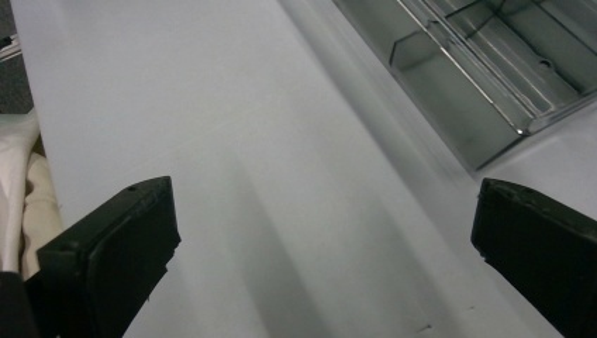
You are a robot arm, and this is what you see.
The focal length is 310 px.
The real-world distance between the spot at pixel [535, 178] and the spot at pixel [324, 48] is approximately 11.6 centimetres.
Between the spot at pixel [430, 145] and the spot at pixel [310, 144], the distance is 5.4 centimetres.
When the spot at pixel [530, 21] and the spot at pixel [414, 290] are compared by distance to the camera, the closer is the spot at pixel [414, 290].
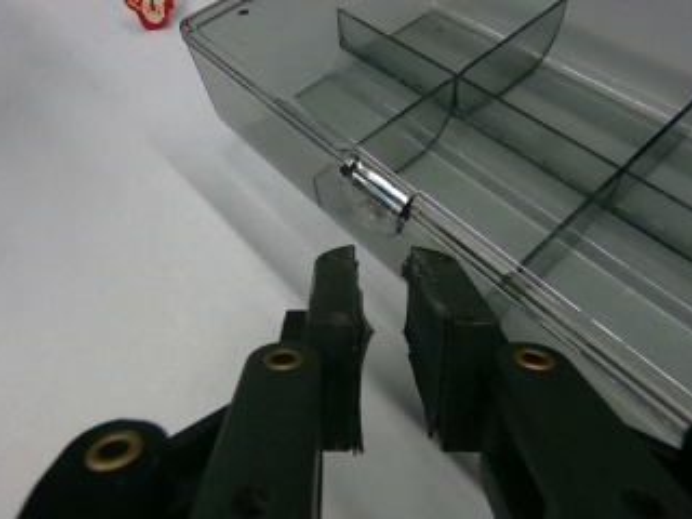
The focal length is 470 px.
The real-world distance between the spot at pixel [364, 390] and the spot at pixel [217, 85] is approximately 10.6 centimetres.
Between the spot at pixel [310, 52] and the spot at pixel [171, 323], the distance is 11.5 centimetres.
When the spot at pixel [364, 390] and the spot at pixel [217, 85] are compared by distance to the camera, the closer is the spot at pixel [364, 390].
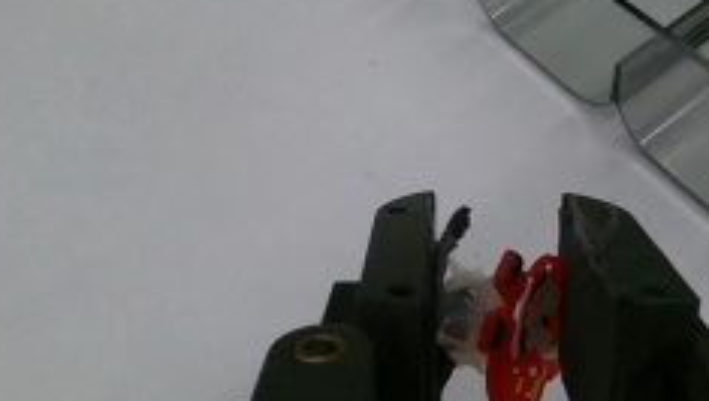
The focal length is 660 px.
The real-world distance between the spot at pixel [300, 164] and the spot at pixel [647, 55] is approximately 10.0 centimetres.
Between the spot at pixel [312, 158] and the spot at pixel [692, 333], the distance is 13.7 centimetres.
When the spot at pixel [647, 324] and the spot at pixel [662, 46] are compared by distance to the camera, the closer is the spot at pixel [647, 324].
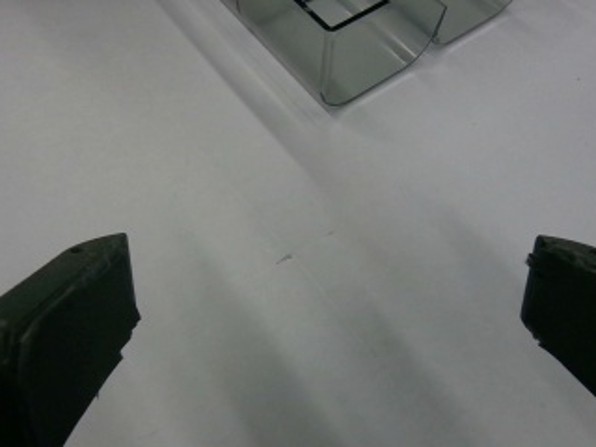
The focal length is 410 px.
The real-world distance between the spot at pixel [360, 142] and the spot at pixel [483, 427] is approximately 10.8 centimetres.
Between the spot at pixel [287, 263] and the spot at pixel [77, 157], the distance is 9.5 centimetres.
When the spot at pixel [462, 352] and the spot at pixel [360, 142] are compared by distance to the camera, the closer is the spot at pixel [462, 352].
